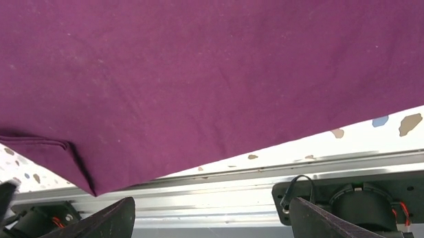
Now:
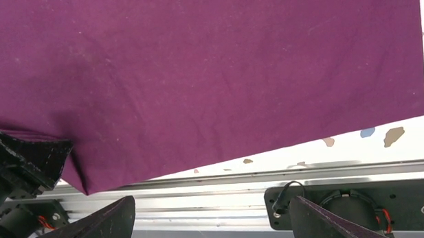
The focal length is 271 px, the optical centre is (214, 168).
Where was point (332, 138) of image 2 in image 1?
[342, 130]
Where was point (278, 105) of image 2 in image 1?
[281, 97]
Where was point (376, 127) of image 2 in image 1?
[389, 116]
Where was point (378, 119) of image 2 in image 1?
[391, 107]
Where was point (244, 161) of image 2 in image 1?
[248, 157]
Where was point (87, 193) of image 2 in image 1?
[95, 194]
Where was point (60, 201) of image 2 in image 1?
[72, 202]
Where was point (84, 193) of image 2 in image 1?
[92, 194]
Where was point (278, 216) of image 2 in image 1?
[287, 212]
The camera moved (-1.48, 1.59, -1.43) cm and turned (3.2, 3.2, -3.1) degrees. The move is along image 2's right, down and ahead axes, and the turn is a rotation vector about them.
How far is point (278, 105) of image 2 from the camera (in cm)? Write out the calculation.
Match in image 1: (281, 97)
Lens distortion: small
Corrected for the turn = (281, 97) rotated by (-3.2, -3.2, 3.1) degrees = (268, 117)
Disparity in y = 117 − 105 = 12 px
Pixels from centre = 117 − 168 = -51 px
Depth = (focal length × move down − pixels from centre × move ahead) / disparity = (271 × 1.59 − (-51) × (-1.43)) / 12 = (430.89 − 72.93) / 12 = 357.96 / 12 = 29.8 cm
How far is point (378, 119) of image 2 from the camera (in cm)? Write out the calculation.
Match in image 1: (391, 107)
Lens distortion: small
Corrected for the turn = (391, 107) rotated by (-3.2, -3.2, 3.1) degrees = (371, 133)
Disparity in y = 133 − 119 = 14 px
Pixels from centre = 133 − 168 = -35 px
Depth = (focal length × move down − pixels from centre × move ahead) / disparity = (271 × 1.59 − (-35) × (-1.43)) / 14 = (430.89 − 50.05) / 14 = 380.84 / 14 = 27.2 cm
